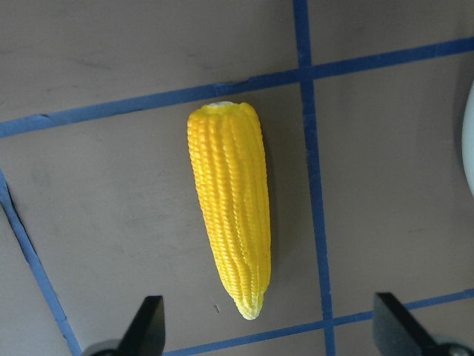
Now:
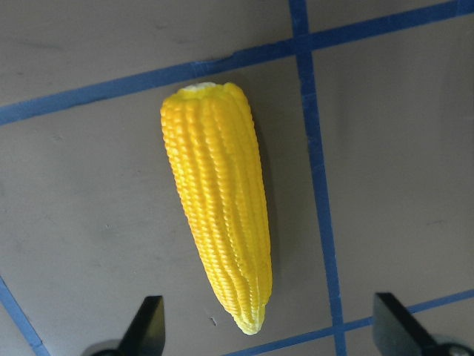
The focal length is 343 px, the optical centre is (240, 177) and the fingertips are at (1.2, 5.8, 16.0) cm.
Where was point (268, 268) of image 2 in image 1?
[268, 260]
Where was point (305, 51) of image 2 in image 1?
[308, 79]
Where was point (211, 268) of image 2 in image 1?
[219, 256]
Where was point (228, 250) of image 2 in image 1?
[235, 240]
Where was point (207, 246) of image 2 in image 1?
[218, 236]
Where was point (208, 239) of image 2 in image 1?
[219, 229]
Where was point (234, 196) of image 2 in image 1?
[243, 195]
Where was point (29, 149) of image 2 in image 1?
[74, 148]
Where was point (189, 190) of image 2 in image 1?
[206, 188]
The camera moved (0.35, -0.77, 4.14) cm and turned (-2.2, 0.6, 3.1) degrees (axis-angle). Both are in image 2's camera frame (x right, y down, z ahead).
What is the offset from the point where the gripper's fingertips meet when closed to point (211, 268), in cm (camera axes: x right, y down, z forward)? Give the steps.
Same point in image 1: (219, 256)
Lens distortion: small
Without the rotation = (219, 256) rotated by (2.2, -0.6, -3.1) degrees = (219, 243)
Parallax in y = 243 - 268 = -25 px
Pixels from centre = 243 - 177 = 66 px
Depth = (focal length × move down - pixels from centre × move ahead) / parallax = (343 × (-0.77) - 66 × 4.14) / (-25) = (-264.11 - 273.24) / (-25) = -537.35 / (-25) = 21.5 cm
Right of the camera = (x - centre x) × depth / focal length = (211 - 240) × 21.5 / 343 = -1.8 cm
Down from the camera = (y - centre y) × depth / focal length = (268 - 177) × 21.5 / 343 = 5.7 cm
Offset = (right, down, depth) - fingertips = (-1.8, 5.7, 21.5) - (1.2, 5.8, 16.0) = (-3.0, -0.1, 5.5) cm
Between the fingers? no
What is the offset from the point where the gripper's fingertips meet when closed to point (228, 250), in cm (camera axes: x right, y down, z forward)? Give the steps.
Same point in image 1: (235, 240)
Lens distortion: small
Without the rotation = (235, 240) rotated by (2.2, -0.6, -3.1) degrees = (234, 227)
Parallax in y = 227 - 250 = -23 px
Pixels from centre = 227 - 177 = 50 px
Depth = (focal length × move down - pixels from centre × move ahead) / parallax = (343 × (-0.77) - 50 × 4.14) / (-23) = (-264.11 - 207) / (-23) = -471.11 / (-23) = 20.5 cm
Right of the camera = (x - centre x) × depth / focal length = (228 - 240) × 20.5 / 343 = -0.7 cm
Down from the camera = (y - centre y) × depth / focal length = (250 - 177) × 20.5 / 343 = 4.4 cm
Offset = (right, down, depth) - fingertips = (-0.7, 4.4, 20.5) - (1.2, 5.8, 16.0) = (-1.9, -1.4, 4.5) cm
Between the fingers? no
